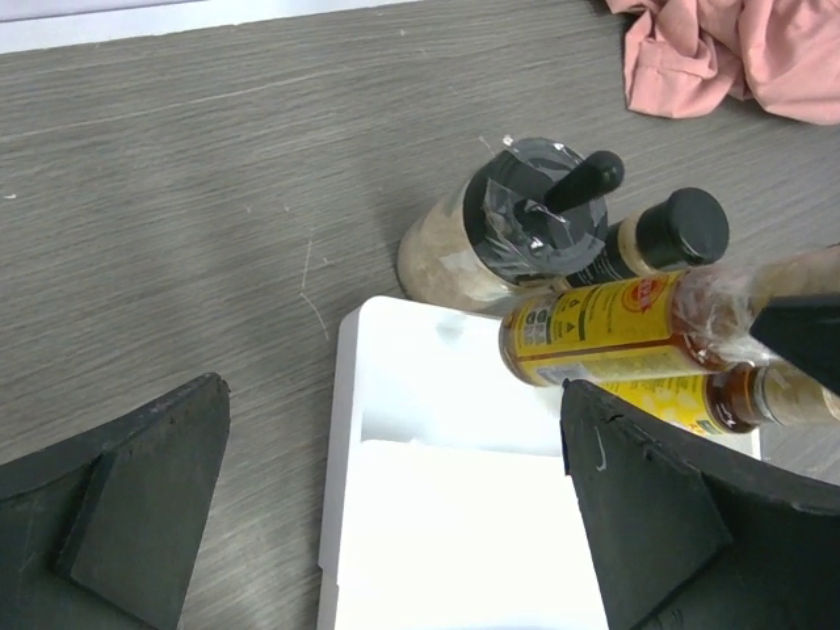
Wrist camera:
the smooth black cap @ 683,232 lateral position vs fingertips: right 140 mm
the smooth black cap @ 683,232 observed depth: 276 mm
distance camera to the yellow label @ 671,399: 283 mm
the pink cloth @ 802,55 approach depth from fingertips: 327 mm
the yellow label @ 671,399 lateral side relative to the gripper: right
